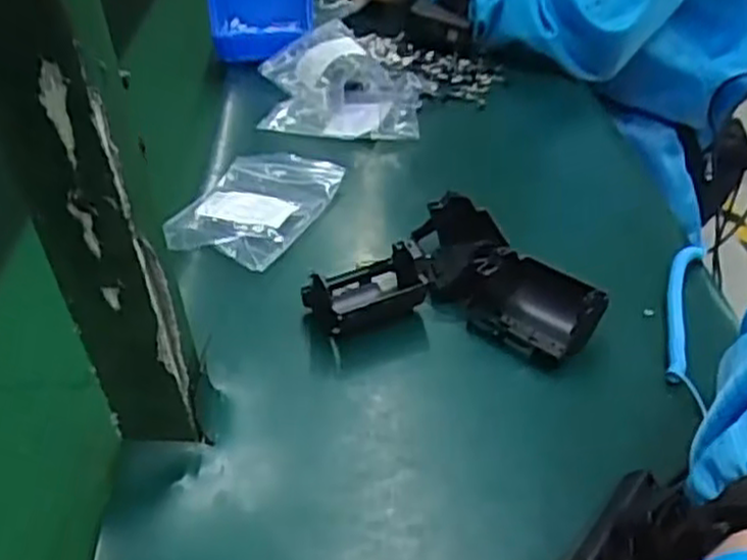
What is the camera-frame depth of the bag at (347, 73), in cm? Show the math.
Edges: (261, 74), (413, 74)
Physical size across the view ~ 14.5 cm
Size in pixels = 413 - 261 = 152 px
Focal length ~ 770 px
Distance from the camera = focal length * physical size / size in pixels = 770 * 14.5 / 152 = 73.5 cm
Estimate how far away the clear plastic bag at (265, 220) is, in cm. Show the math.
Edges: (168, 246), (346, 170)
Physical size across the view ~ 14.8 cm
Size in pixels = sqrt((346 - 168)**2 + (246 - 170)**2) = 194 px
Distance from the camera = focal length * physical size / size in pixels = 770 * 14.8 / 194 = 58.7 cm
